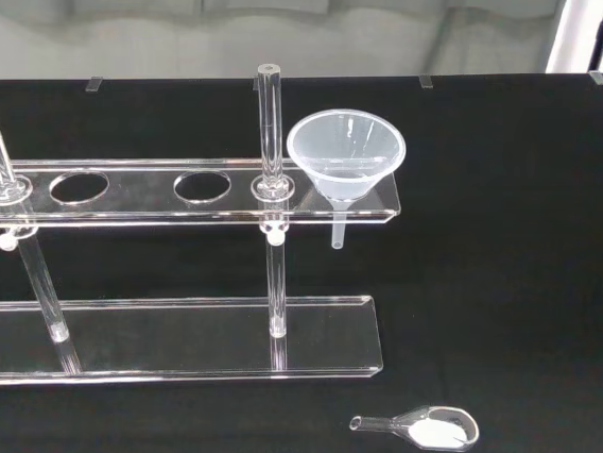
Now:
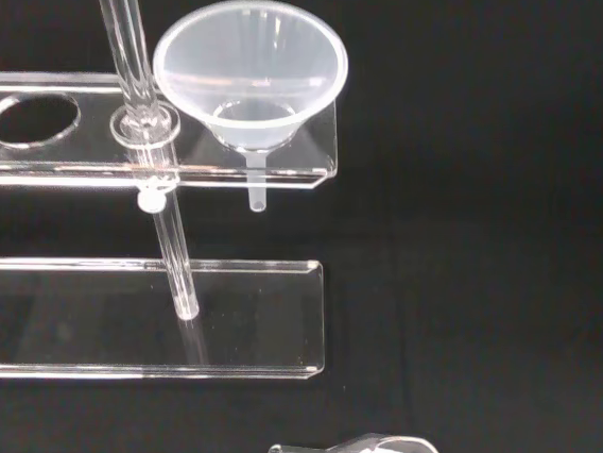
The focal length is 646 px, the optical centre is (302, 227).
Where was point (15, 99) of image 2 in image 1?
[186, 175]
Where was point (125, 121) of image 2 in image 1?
[260, 186]
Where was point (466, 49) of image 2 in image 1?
[465, 144]
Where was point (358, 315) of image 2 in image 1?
[403, 333]
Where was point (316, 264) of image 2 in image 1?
[368, 298]
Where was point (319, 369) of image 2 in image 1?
[379, 368]
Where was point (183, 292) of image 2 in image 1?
[277, 315]
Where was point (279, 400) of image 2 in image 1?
[352, 390]
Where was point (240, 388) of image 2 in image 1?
[322, 383]
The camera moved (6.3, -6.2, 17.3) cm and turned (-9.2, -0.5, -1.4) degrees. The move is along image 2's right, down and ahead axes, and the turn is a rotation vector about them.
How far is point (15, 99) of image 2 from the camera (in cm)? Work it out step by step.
Same point in image 1: (186, 175)
Lens distortion: small
With the camera's turn undone = (186, 175) rotated by (9.2, 0.5, 1.4) degrees = (191, 66)
Parallax in x = 191 − 15 = 176 px
Pixels from centre = 191 − 302 = -111 px
Depth = (focal length × move right − pixels from centre × move ahead) ÷ parallax = (646 × 6.3 − (-111) × 17.3) ÷ 176 = (4069.8 − (-1920.3)) ÷ 176 = 5990.1 ÷ 176 = 34.0 cm
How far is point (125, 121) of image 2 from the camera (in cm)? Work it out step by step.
Same point in image 1: (260, 186)
Lens distortion: small
With the camera's turn undone = (260, 186) rotated by (9.2, 0.5, 1.4) degrees = (267, 79)
Parallax in x = 267 − 125 = 142 px
Pixels from centre = 267 − 302 = -35 px
Depth = (focal length × move right − pixels from centre × move ahead) ÷ parallax = (646 × 6.3 − (-35) × 17.3) ÷ 142 = (4069.8 − (-605.5)) ÷ 142 = 4675.3 ÷ 142 = 32.9 cm
